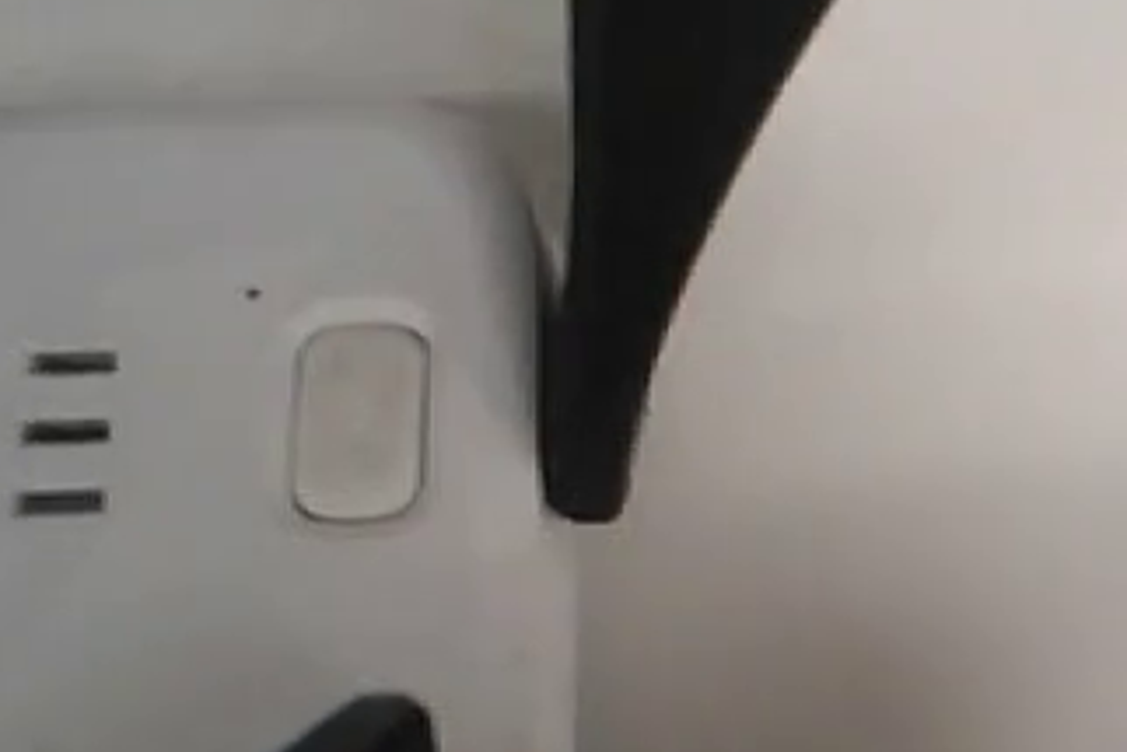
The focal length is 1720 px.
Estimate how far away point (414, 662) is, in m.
0.15
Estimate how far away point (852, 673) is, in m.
0.17
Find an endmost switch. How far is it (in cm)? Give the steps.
Pixel: (365, 372)
Edge pixels: (360, 327), (360, 522)
Size in pixels = 522 - 327 = 195 px
Actual size ~ 1.8 cm
Distance = focal length * actual size / size in pixels = 1720 * 1.8 / 195 = 15.9 cm
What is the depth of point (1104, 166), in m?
0.19
